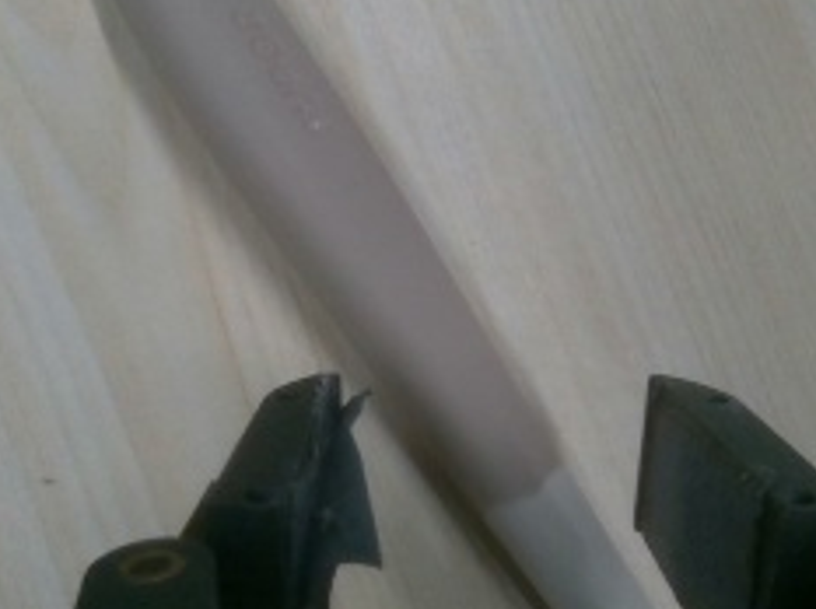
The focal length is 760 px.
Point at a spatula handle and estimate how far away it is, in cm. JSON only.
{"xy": [379, 260], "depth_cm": 12.6}
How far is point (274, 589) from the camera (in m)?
0.07
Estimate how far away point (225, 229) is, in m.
0.13
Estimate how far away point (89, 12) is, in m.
0.13
